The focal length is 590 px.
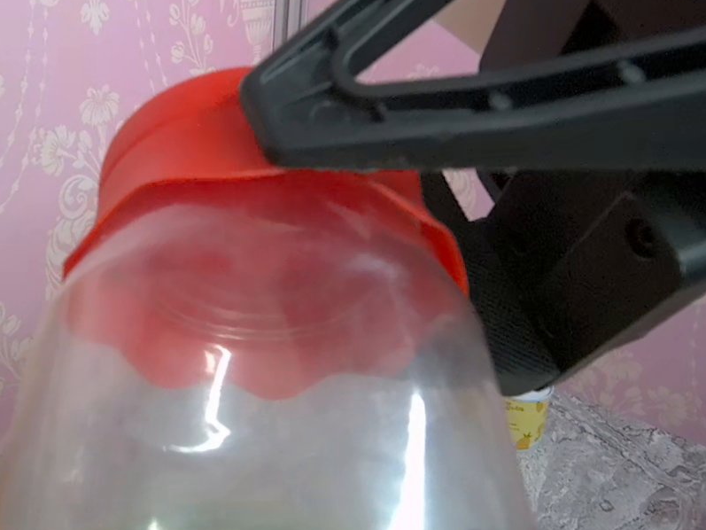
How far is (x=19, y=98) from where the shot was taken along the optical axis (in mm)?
487

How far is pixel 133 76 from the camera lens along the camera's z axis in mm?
600

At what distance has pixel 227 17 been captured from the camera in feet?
2.325

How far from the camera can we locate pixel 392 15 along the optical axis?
0.088 meters

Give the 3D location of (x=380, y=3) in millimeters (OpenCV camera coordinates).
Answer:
(4, -37, 90)

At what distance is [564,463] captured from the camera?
67.2 cm

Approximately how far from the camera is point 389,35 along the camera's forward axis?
3.53 inches

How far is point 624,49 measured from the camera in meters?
0.079

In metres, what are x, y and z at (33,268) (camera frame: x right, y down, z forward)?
(-0.322, 0.004, 0.554)

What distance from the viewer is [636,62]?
7.9cm

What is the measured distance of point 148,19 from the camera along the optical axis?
59.7 centimetres
